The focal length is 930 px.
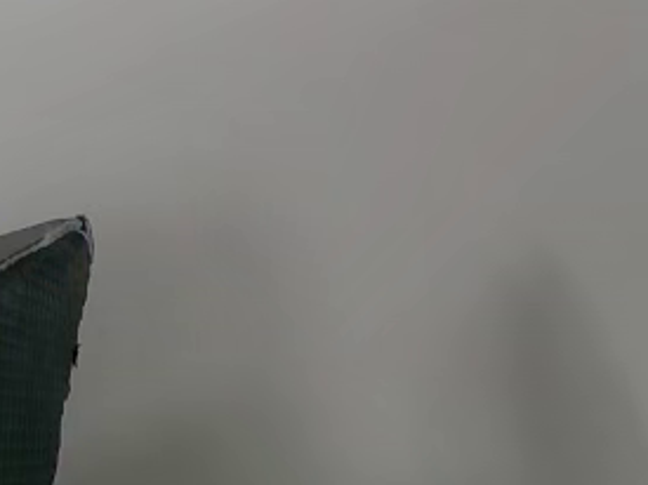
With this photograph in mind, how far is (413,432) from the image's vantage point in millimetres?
129

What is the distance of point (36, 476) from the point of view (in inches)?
3.29

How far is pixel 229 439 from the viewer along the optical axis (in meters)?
0.125

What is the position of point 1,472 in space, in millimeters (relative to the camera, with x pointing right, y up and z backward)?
(-26, -18, -76)

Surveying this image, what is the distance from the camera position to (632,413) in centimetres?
12.6

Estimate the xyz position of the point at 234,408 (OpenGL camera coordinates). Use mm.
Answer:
(-12, -22, -127)

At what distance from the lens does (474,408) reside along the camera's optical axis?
0.130 m

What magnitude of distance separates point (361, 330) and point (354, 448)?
1.8cm

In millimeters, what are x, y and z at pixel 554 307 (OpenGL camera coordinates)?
(34, -9, -137)

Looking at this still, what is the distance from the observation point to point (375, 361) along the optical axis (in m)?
0.134

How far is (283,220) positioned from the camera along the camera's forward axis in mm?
145

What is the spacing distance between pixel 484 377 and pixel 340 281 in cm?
2.5

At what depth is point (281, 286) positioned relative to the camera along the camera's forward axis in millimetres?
139

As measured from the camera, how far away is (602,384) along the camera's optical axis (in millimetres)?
130
